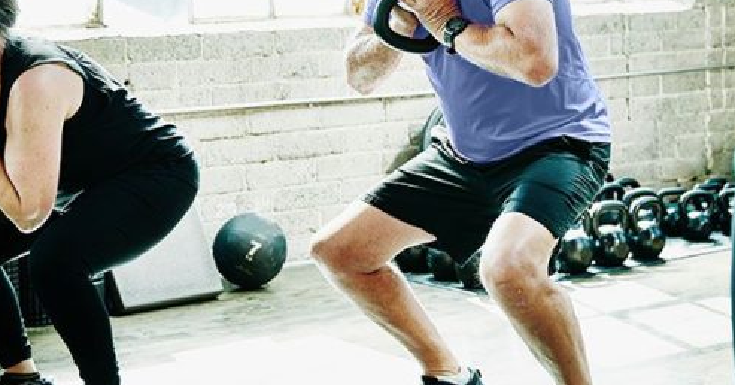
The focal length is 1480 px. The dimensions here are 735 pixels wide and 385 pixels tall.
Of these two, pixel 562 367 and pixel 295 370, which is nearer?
pixel 562 367

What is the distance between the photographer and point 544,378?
4.15 metres

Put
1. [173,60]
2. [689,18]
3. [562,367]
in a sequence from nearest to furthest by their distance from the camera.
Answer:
[562,367]
[173,60]
[689,18]

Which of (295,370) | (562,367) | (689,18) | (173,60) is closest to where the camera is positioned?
(562,367)

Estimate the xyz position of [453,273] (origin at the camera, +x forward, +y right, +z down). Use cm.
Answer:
(550, 32, 30)

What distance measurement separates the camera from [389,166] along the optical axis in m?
6.03

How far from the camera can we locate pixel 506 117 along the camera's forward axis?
10.7 feet

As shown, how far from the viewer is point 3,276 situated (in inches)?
141

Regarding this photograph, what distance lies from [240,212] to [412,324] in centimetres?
225

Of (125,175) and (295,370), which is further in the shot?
(295,370)

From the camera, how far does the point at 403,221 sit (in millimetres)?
3359

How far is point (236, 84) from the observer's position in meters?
5.59

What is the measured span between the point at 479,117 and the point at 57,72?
94 cm

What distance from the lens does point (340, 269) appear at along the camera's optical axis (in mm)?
3398

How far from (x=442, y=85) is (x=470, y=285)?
2.09m

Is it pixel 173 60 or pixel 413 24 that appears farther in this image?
pixel 173 60

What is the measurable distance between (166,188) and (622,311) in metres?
2.13

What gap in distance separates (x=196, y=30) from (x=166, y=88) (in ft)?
0.90

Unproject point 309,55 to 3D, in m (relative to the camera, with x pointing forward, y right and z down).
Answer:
(5.77, -0.23, -0.53)

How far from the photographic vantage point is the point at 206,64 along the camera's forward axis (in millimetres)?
5506

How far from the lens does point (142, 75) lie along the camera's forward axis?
5.34m

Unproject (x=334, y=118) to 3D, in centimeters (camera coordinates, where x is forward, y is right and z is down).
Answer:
(587, -13, -29)

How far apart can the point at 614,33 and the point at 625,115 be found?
1.27 ft
